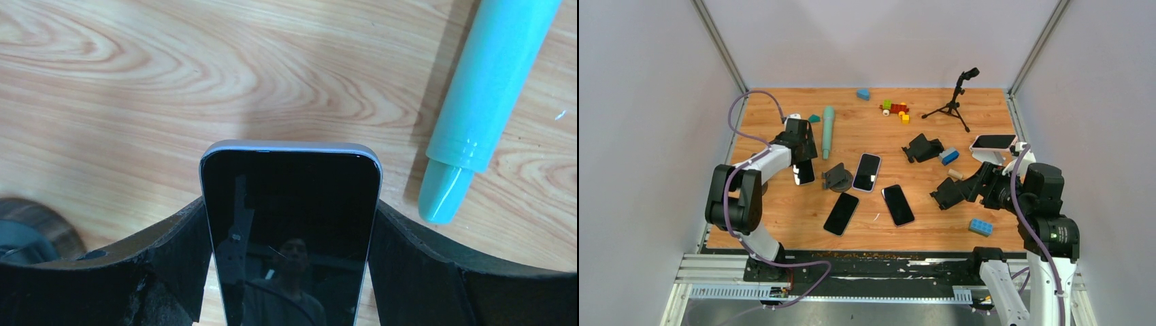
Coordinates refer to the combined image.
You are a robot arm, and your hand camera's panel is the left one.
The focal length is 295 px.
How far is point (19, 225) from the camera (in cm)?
18.6
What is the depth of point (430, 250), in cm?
8.2
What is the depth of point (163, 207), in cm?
19.2
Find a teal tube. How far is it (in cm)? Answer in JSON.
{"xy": [476, 102], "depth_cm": 14.7}
